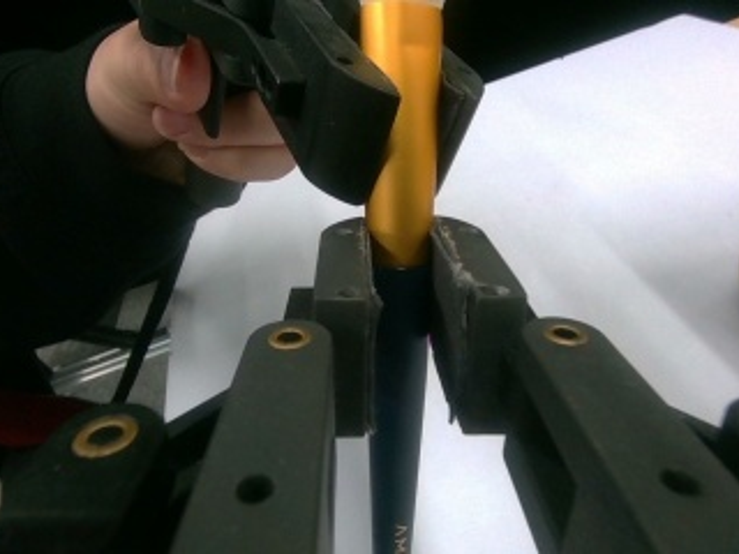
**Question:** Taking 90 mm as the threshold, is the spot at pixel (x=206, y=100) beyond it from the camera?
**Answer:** yep

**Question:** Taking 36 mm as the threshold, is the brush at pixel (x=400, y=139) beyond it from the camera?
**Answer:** yep

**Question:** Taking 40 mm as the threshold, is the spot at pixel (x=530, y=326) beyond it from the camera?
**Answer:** yep

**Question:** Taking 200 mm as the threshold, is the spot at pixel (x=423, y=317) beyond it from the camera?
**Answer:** nope

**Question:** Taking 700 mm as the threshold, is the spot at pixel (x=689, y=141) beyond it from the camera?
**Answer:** nope

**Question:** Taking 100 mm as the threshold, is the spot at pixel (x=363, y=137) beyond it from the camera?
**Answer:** nope

